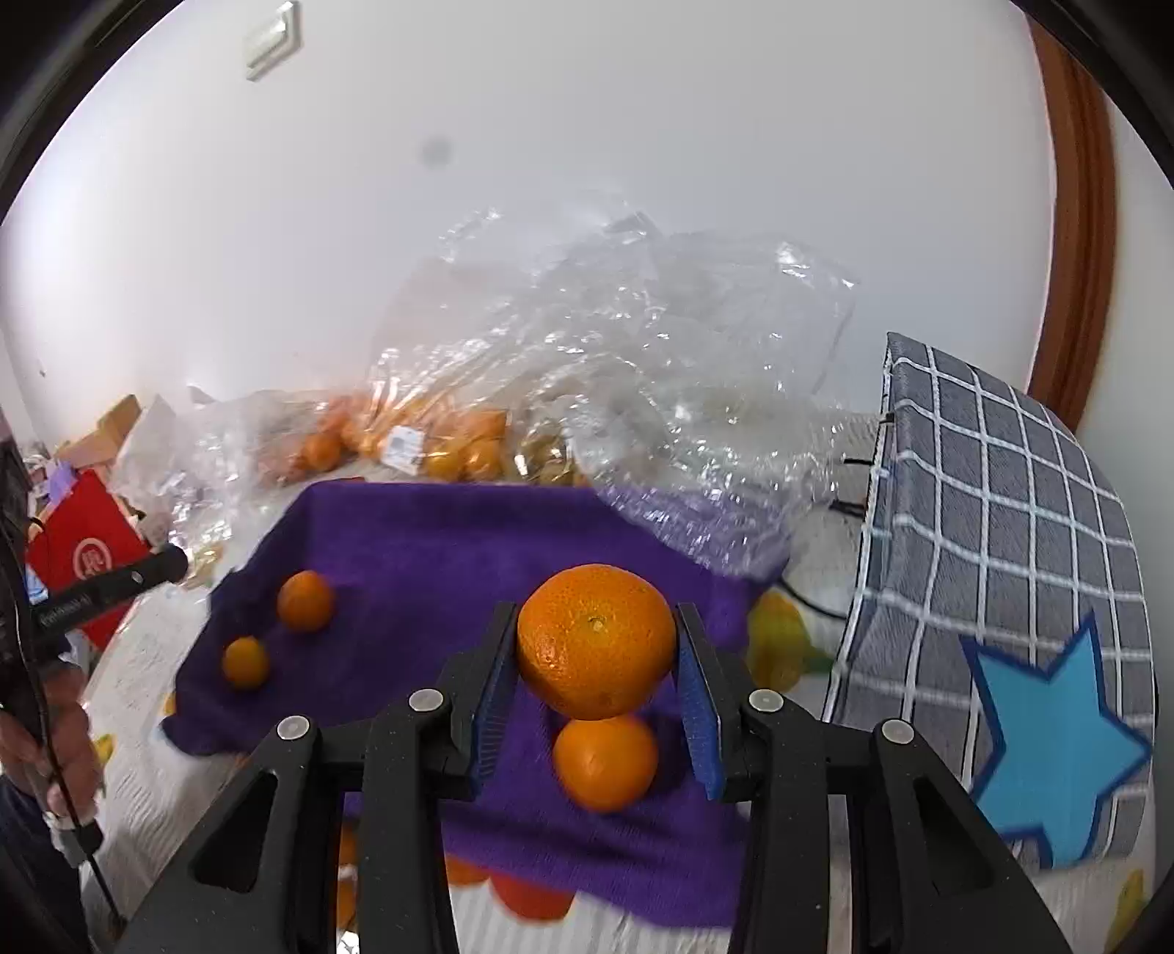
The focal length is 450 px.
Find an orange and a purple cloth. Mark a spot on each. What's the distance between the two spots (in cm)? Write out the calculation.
Orange: at (596, 630), depth ≈ 9.7 cm
Purple cloth: at (417, 561), depth ≈ 29.3 cm
Difference in the image plane ≈ 12.4 cm
Depth difference = 29.3 − 9.7 = 19.6 cm
Distance = √(difference in the image plane² + depth difference²) = √(12.4² + 19.6²) = 23.2 cm
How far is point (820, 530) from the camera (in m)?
0.268
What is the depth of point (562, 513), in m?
0.280
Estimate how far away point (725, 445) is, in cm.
25.5
